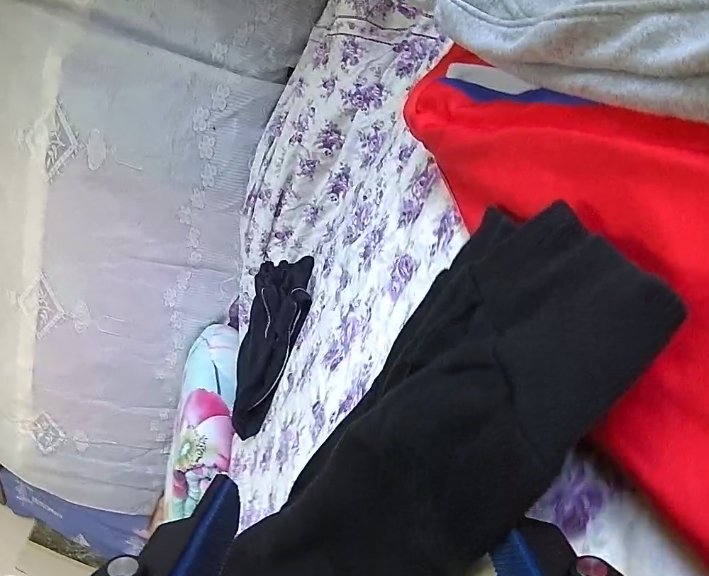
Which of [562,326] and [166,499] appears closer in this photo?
[562,326]

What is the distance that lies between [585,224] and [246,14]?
0.81 meters

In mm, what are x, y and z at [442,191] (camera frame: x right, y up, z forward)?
(65, 74, 320)

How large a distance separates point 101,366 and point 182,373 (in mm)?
244

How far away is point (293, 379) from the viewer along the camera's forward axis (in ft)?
1.77

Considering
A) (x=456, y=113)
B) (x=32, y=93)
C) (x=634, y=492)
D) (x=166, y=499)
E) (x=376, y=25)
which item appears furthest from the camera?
(x=166, y=499)

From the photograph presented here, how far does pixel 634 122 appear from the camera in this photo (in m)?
0.14

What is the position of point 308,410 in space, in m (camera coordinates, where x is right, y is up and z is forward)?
(-0.047, -0.123, 0.429)

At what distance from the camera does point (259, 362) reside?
2.117 feet

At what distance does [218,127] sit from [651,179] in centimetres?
83.4

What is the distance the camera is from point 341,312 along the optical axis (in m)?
0.45

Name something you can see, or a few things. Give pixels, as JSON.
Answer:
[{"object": "grey sweater", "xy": [677, 8]}]

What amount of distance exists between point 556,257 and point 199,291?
989mm

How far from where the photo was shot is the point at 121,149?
821 millimetres

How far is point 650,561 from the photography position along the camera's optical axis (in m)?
0.08

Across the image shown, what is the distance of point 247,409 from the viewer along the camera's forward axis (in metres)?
0.65

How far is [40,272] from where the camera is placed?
0.94 meters

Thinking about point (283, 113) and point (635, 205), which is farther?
point (283, 113)
